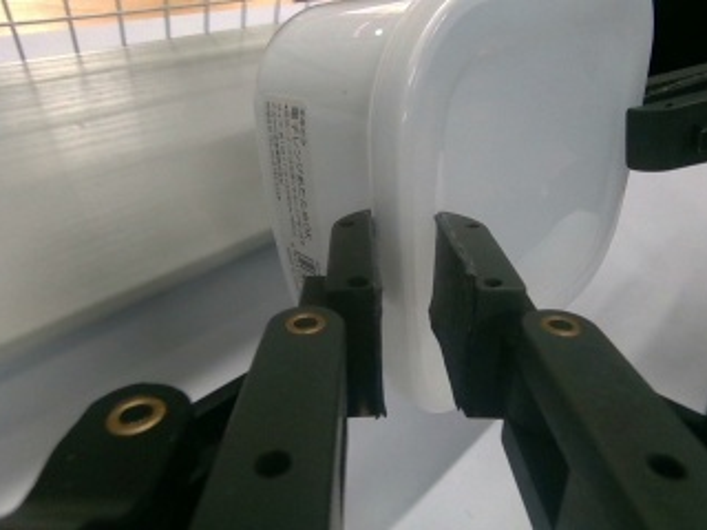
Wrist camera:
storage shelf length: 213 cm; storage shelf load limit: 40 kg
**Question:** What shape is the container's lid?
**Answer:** Square-like with rounded corners

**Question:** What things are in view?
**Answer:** A white lidded container with a printed label, black gripper fingers, a pale surface, a whitish panel and a wire grid are in view.

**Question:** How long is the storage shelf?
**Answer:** The storage shelf is 213 cm long.

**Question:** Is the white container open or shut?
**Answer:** The white container is shut.

**Question:** Is distance camera to the lid near column 407, row 332 smaller than 0.3 metres? Yes or no?
**Answer:** Yes.

